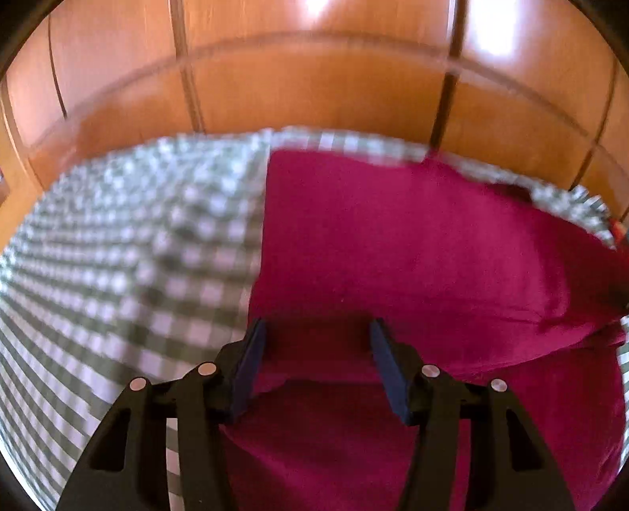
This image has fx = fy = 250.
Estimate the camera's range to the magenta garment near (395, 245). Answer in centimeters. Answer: Close to 14 centimeters.
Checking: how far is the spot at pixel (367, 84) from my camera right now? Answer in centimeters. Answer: Estimated at 27 centimeters.
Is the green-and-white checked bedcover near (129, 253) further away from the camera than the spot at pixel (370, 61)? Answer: no
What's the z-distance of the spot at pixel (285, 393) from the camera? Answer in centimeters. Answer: It's about 10 centimeters away.
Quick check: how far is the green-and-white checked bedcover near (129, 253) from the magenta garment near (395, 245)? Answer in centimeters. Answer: ~21 centimeters
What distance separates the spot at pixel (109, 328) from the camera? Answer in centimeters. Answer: It's 11 centimeters away.
